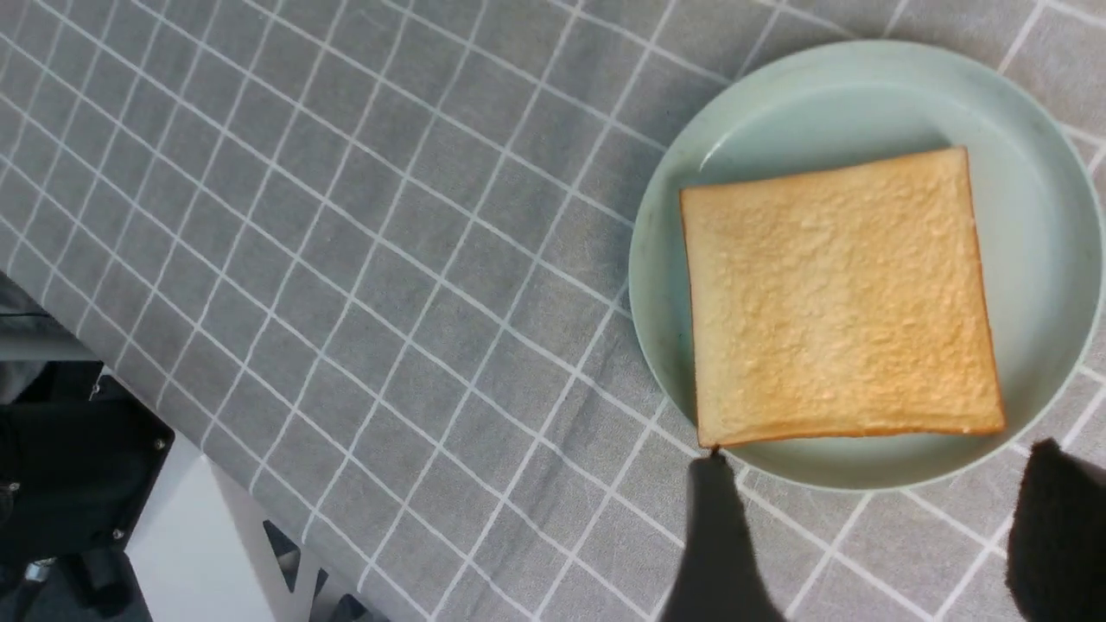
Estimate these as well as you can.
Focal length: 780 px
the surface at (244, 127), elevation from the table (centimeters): 0
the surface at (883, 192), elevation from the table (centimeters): 4
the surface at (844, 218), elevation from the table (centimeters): 4
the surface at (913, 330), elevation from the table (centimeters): 4
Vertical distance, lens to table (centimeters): 36
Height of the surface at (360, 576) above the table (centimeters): 0
